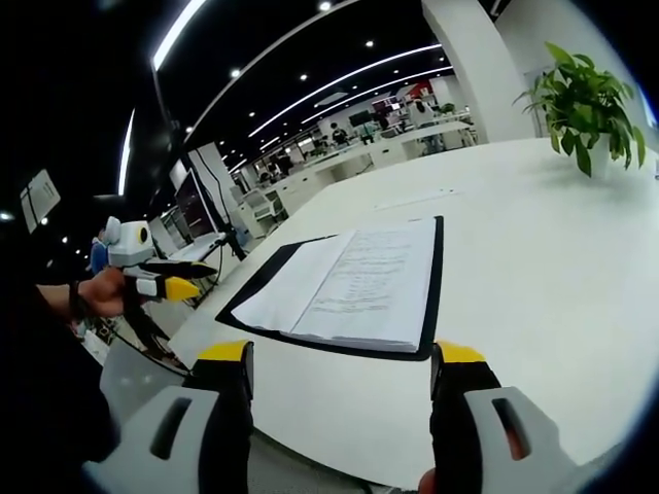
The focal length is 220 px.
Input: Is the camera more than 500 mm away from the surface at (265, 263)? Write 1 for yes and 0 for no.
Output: 1
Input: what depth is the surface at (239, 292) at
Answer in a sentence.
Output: The surface at (239, 292) is at a depth of 531 mm.
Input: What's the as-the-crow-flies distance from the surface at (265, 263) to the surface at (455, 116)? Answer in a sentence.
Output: As the crow flies, the surface at (265, 263) to the surface at (455, 116) is 5173 mm.
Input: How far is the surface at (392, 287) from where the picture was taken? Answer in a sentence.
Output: In this image, the depth of the surface at (392, 287) is roughly 295 mm.
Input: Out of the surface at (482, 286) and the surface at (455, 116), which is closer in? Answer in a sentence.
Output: In this photo, of the surface at (482, 286) and the surface at (455, 116), the one closer to the camera is the surface at (482, 286).
